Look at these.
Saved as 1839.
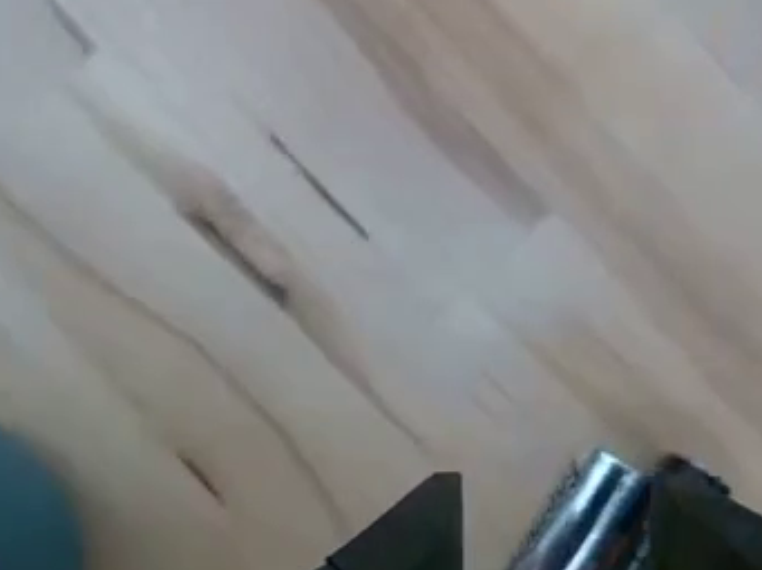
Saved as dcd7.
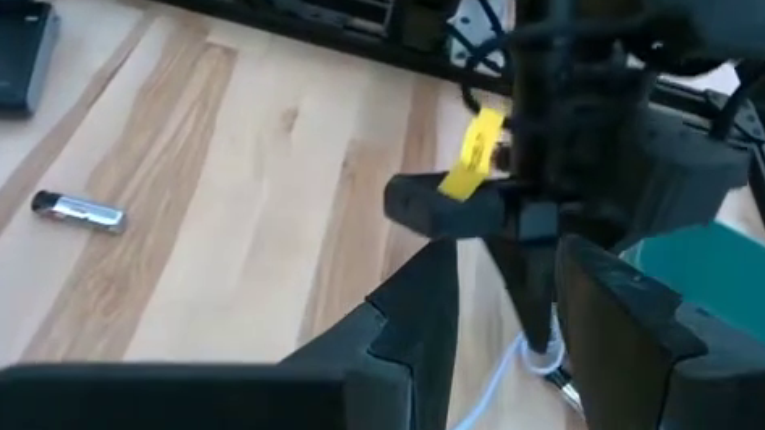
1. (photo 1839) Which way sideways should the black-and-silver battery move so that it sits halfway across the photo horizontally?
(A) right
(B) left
B
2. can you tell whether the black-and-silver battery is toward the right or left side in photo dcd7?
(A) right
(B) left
B
